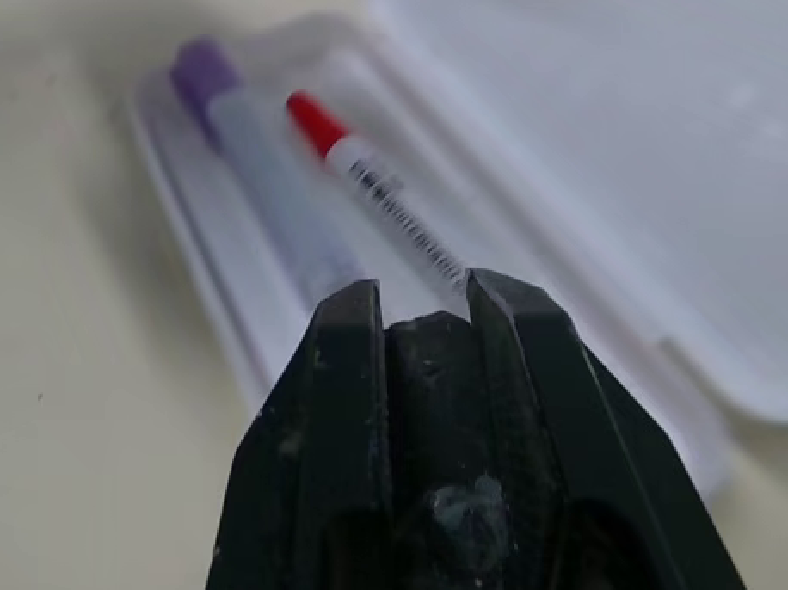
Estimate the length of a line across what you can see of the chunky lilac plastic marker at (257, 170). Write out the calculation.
Actual size ≈ 1.6 cm
Opposite edges: (241, 181), (286, 153)
Size in pixels = √((286 - 241)² + (181 - 153)²) = 53 px
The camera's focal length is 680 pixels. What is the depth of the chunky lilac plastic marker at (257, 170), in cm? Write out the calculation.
Depth = focal length × actual size / size in pixels = 680 × 1.6 / 53 = 20.5 cm
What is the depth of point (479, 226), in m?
0.200
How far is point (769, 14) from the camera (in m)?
0.134
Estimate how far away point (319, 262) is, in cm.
18.6
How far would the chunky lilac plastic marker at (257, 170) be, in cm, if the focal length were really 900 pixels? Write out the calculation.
Depth = focal length × actual size / size in pixels = 900 × 1.6 / 53 = 27.2 cm
